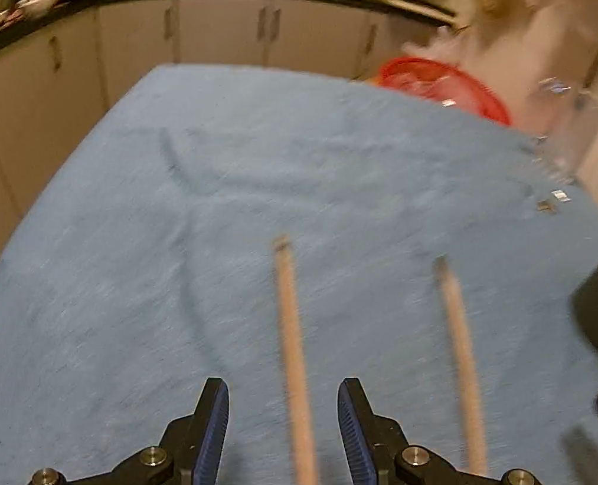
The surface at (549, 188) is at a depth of forty-one centimetres.
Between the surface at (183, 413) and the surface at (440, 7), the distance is one hundred seventy-four centimetres.
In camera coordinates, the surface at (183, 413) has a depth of fifteen centimetres.
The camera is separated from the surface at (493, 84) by ninety-three centimetres.
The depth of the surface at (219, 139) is thirty-three centimetres.
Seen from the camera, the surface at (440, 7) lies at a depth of one hundred twenty-seven centimetres.
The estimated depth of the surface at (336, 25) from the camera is one hundred twenty-three centimetres.
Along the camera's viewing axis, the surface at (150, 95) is forty centimetres out.
